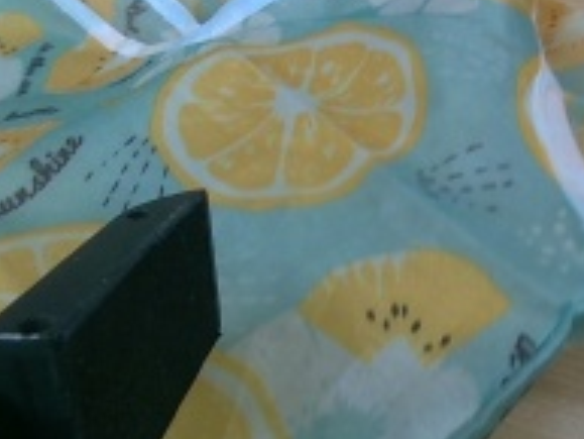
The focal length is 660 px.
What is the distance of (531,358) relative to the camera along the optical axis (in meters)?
0.10

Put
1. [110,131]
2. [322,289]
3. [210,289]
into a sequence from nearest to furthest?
1. [210,289]
2. [322,289]
3. [110,131]

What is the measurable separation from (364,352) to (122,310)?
45mm

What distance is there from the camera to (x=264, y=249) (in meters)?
0.13

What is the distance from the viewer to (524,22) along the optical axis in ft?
0.47

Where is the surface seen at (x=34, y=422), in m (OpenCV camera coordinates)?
(-0.024, 0.019, 0.070)

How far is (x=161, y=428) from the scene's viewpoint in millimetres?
86

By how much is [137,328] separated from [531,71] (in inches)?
3.86

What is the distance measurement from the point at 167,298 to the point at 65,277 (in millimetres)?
13

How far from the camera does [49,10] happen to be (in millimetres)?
235

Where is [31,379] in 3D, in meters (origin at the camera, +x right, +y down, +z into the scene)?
(-0.023, 0.015, 0.069)

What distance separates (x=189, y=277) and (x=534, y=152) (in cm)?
6.9

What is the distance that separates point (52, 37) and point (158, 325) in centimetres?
17.6

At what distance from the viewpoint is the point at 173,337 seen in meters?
0.09

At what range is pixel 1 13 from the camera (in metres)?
0.24

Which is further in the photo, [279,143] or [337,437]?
[279,143]

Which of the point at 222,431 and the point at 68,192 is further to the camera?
the point at 68,192

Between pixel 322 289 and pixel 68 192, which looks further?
pixel 68 192

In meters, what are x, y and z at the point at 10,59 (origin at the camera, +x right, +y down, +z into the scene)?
(-0.090, -0.053, 0.235)

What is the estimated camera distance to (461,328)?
0.336ft

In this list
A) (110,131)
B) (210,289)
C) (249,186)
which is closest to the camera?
(210,289)

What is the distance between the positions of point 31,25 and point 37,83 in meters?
0.02

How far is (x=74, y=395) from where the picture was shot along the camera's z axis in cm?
6.9
